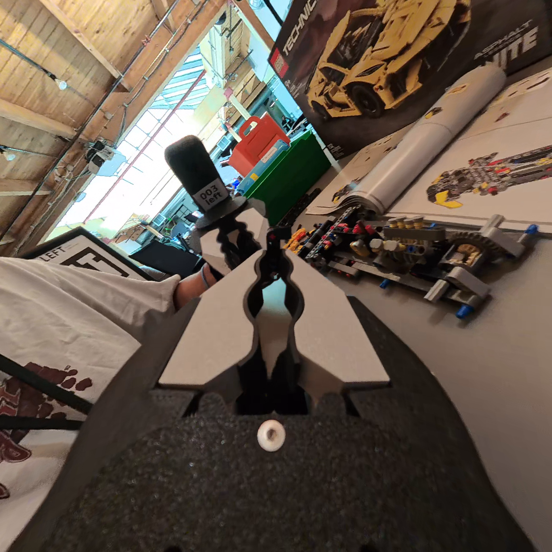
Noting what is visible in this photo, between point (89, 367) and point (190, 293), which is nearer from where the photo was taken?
point (89, 367)

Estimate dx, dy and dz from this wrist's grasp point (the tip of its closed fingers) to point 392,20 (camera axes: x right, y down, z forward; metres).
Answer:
(0.153, -0.319, 0.150)

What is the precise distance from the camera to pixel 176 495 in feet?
0.137

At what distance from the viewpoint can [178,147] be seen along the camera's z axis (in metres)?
0.243

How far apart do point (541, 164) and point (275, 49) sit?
508 millimetres

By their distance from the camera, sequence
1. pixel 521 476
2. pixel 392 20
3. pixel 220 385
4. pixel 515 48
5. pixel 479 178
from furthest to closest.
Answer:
pixel 392 20 > pixel 515 48 > pixel 479 178 > pixel 521 476 > pixel 220 385

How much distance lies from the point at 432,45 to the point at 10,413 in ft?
2.050

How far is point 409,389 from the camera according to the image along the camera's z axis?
62mm

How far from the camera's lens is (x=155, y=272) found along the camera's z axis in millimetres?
1550

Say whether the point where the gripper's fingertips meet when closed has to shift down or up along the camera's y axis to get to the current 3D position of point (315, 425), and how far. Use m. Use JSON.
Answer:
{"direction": "down", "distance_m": 0.048}

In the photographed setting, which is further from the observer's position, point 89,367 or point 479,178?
point 89,367

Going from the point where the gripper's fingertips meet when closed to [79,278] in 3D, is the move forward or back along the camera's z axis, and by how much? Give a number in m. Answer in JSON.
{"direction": "forward", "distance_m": 0.218}

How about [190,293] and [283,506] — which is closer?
[283,506]

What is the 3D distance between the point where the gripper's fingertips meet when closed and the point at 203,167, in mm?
176

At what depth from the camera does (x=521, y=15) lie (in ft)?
0.768

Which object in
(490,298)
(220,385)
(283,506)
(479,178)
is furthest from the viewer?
(479,178)

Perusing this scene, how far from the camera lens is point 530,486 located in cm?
8.8

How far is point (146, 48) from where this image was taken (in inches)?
154.59

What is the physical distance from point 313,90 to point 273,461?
0.596 meters

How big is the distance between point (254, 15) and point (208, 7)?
78.8 cm

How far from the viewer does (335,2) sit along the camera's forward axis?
32.9 cm

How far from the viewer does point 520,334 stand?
11.9 cm

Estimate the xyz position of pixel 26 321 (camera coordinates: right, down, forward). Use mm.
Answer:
(-295, 54, 274)

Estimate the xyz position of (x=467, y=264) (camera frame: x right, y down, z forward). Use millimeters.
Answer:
(119, -7, 144)

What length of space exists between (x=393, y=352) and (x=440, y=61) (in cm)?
42.1

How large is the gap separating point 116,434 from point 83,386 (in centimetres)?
29.5

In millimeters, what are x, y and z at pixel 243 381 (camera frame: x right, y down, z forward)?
(-10, 33, 72)
